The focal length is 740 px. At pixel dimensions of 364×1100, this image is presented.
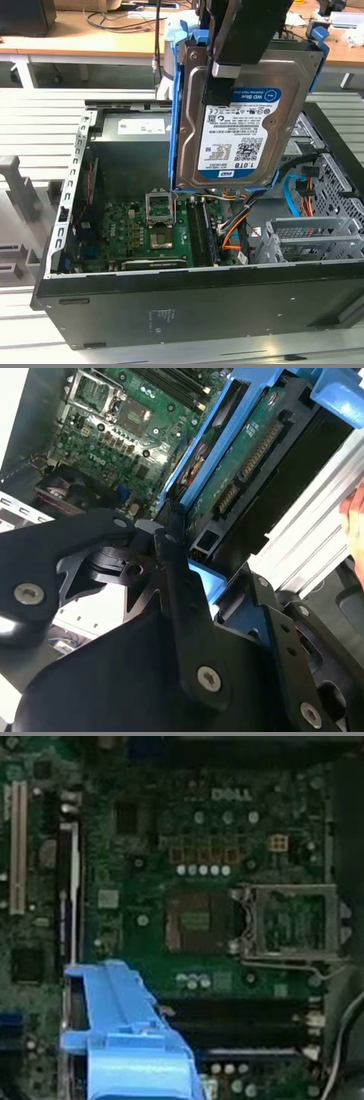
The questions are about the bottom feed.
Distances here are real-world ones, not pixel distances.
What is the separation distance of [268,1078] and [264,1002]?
51mm

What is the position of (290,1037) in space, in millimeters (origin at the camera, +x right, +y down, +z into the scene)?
(69, 77, 501)

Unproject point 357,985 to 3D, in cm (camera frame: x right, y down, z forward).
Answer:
(11.5, 4.4, 51.8)

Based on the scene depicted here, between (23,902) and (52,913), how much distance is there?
25 millimetres

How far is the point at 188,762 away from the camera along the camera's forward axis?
0.433 m

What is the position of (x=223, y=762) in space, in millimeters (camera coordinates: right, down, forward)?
(23, -89, 426)

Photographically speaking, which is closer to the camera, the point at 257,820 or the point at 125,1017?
the point at 125,1017

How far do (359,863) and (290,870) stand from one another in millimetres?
47

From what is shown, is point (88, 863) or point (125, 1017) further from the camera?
point (88, 863)

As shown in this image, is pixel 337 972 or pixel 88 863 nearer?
pixel 88 863

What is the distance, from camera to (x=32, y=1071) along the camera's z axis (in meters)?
0.479

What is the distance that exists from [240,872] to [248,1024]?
0.099 metres

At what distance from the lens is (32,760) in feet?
1.541

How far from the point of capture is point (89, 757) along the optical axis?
475 millimetres

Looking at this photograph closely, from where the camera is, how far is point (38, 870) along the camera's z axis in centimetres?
47.2

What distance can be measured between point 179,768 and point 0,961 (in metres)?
0.169

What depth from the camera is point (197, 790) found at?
0.488 metres

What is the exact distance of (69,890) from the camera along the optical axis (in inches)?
16.09

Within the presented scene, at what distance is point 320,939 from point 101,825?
0.161 meters

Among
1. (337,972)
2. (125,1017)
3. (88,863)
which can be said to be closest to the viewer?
(125,1017)

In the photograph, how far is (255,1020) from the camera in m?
0.497

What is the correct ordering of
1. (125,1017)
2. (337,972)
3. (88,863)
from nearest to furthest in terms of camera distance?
(125,1017) → (88,863) → (337,972)

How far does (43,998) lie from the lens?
47.8 cm
